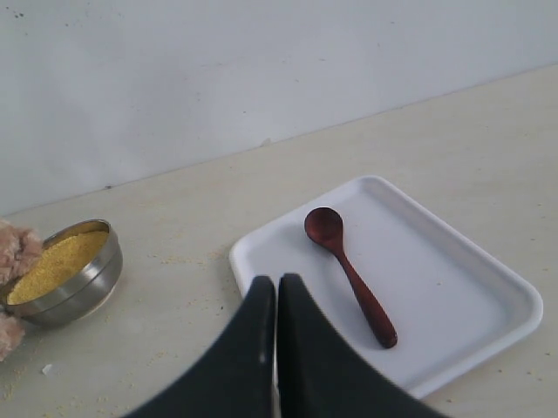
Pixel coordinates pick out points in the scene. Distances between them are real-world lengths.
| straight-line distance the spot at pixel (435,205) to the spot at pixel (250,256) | 20.4 cm. |
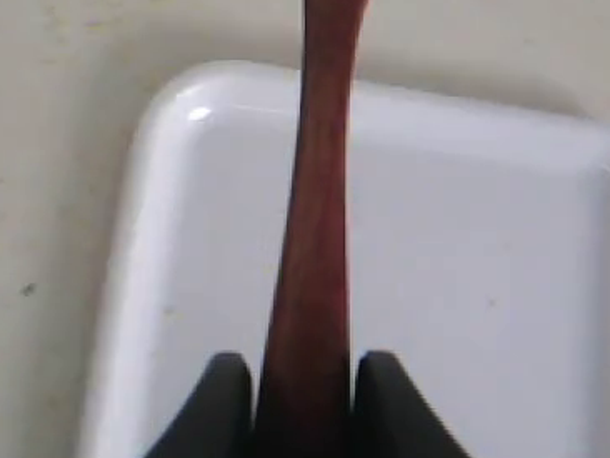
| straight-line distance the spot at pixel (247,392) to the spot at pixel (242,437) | 0.9 cm. |
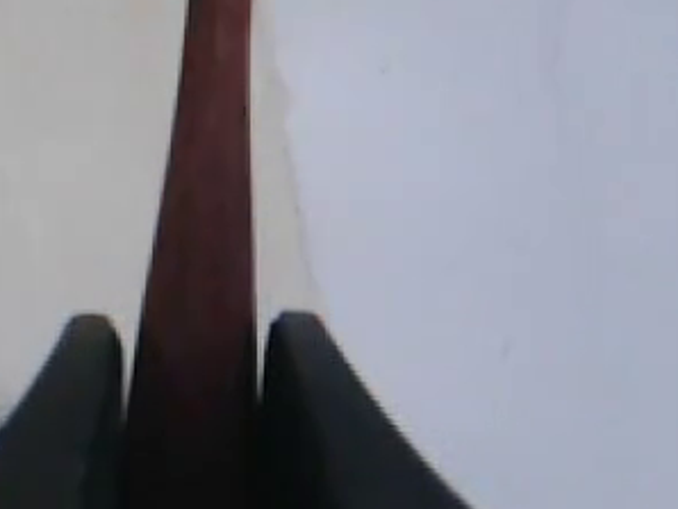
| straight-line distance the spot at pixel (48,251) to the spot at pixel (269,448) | 36.3 cm. |
